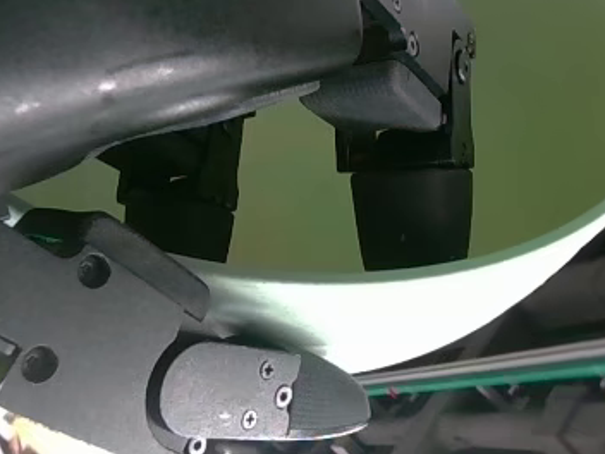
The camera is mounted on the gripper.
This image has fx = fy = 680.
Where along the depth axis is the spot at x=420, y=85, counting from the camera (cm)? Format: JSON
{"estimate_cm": 11.8}
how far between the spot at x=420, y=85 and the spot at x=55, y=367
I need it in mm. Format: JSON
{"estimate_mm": 74}
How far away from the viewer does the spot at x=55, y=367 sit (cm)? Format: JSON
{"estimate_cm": 8.8}
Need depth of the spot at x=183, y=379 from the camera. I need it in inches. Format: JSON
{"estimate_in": 4.0}
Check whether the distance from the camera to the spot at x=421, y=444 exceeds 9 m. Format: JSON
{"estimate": false}
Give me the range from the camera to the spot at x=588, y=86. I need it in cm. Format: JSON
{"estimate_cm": 19.6}
